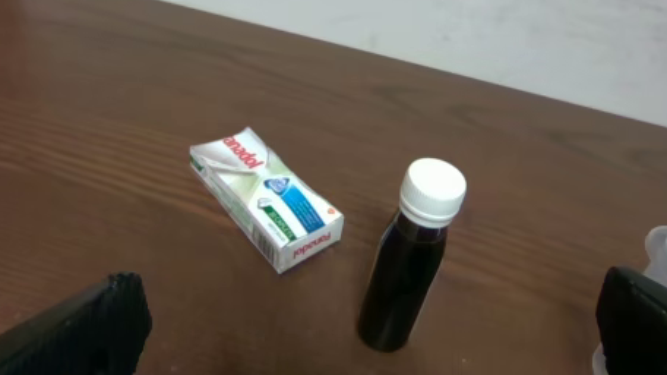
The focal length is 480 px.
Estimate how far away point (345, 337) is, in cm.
27.0
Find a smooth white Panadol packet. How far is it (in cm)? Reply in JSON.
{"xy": [288, 220], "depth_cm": 29.5}
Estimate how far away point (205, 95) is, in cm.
45.5
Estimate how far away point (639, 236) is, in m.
0.402
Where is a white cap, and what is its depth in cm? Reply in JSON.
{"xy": [435, 180], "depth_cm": 22.3}
